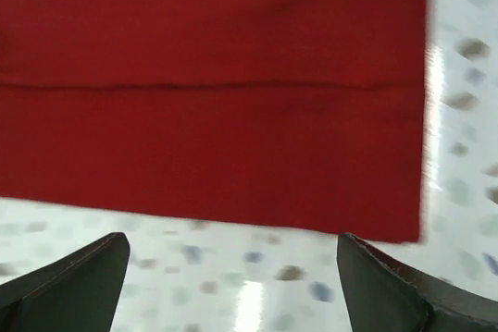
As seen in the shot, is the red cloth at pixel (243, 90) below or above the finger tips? above
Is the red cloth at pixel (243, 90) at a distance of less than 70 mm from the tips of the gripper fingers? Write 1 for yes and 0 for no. 0
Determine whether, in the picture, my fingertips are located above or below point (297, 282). above
